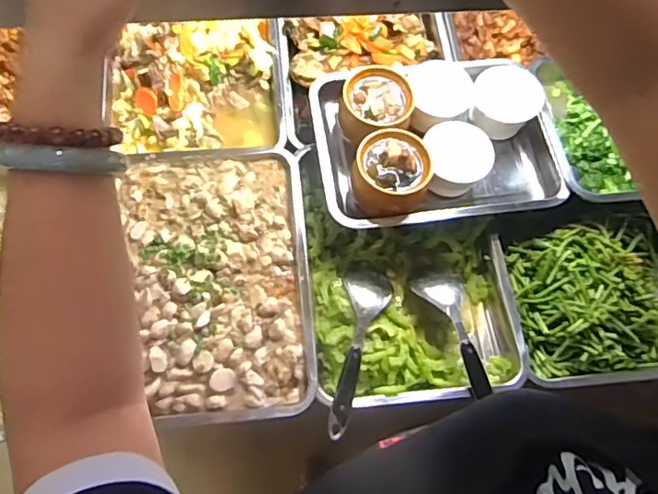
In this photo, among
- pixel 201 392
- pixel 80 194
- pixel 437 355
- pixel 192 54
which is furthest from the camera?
pixel 192 54

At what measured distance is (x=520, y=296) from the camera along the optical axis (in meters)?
0.770

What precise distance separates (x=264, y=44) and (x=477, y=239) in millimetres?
466

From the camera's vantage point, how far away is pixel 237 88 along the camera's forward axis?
86.9 cm

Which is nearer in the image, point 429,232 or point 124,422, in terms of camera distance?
point 124,422

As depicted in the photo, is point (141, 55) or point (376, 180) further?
point (141, 55)

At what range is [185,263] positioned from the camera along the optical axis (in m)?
0.722

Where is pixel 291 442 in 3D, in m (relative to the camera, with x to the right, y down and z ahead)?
(-0.095, 0.485, 1.338)

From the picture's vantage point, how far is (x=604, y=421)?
13.38 inches

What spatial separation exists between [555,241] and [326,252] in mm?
326

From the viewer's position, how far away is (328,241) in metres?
0.773

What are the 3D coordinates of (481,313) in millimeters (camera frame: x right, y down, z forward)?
(219, 95, 781)

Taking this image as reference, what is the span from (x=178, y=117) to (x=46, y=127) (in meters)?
0.567

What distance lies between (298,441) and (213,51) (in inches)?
37.39

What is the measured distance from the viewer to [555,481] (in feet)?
0.931

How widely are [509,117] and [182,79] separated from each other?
503 mm

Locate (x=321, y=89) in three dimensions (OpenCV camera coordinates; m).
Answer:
(-0.012, -0.240, 0.806)

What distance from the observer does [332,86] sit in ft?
2.714

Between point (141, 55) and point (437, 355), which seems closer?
point (437, 355)

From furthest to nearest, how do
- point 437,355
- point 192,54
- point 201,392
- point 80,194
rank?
point 192,54 → point 437,355 → point 201,392 → point 80,194

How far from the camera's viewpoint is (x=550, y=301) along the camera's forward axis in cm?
75.0

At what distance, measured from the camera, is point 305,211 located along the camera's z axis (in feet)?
2.563

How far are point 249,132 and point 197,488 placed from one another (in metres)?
0.905
